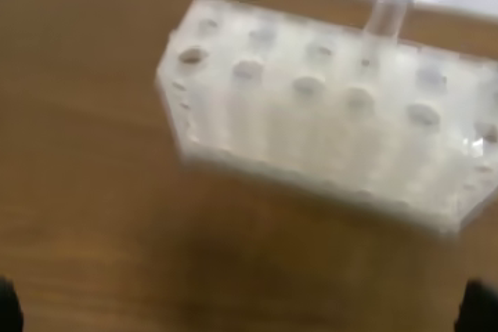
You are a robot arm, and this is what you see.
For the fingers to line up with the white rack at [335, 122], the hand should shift 38 mm right.
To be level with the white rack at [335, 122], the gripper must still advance 134 mm.
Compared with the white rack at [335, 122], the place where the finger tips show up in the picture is lower.
